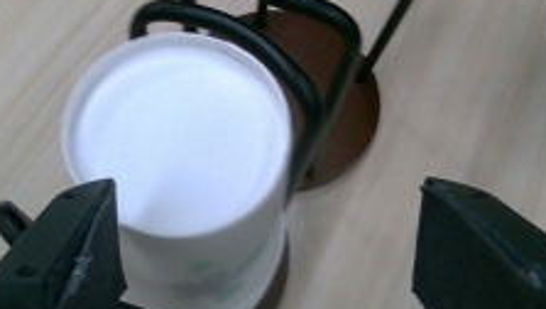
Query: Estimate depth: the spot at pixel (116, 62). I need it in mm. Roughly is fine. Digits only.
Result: 131
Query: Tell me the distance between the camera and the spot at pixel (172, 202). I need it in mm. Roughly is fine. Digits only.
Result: 123
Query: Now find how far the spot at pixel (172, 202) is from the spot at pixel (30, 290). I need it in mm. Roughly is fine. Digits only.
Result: 61
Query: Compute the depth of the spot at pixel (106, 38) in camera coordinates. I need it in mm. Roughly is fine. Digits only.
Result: 299
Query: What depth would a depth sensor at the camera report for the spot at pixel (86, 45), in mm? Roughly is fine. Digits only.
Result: 295
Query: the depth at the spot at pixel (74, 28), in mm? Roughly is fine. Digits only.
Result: 299
